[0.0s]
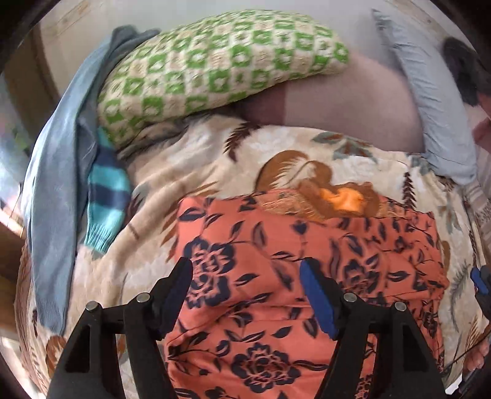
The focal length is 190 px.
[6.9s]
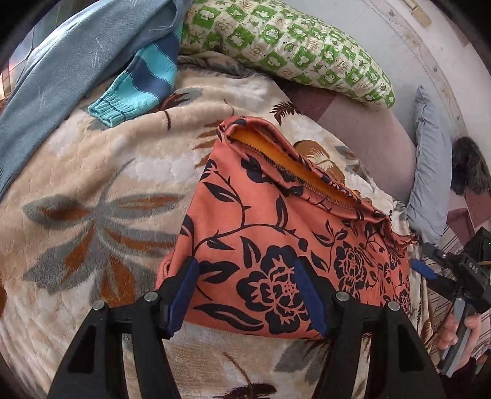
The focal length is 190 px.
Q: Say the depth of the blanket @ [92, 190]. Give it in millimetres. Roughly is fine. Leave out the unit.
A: 123
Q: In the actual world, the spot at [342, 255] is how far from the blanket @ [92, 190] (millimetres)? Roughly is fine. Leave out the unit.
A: 255
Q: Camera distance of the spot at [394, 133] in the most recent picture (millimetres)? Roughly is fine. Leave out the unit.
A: 402
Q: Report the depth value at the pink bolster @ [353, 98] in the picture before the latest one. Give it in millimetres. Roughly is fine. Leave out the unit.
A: 328
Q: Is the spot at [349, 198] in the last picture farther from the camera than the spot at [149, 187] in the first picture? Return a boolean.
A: False
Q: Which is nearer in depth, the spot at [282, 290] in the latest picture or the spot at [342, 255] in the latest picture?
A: spot at [282, 290] in the latest picture
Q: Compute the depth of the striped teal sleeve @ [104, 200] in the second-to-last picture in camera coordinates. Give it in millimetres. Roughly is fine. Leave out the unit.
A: 258
